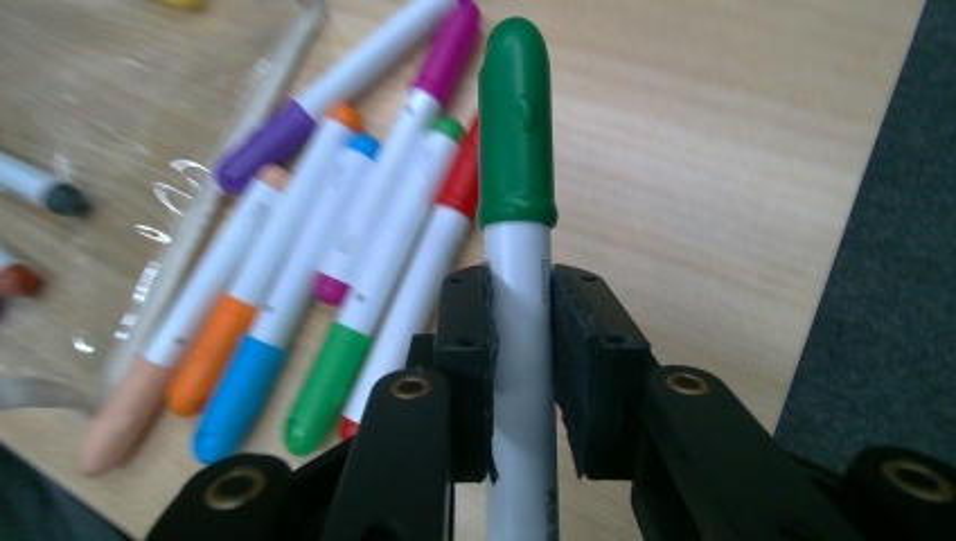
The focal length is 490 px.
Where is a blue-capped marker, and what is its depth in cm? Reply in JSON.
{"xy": [258, 364], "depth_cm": 17.6}
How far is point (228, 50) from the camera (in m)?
0.23
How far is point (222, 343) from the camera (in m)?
0.18
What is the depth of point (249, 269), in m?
0.18
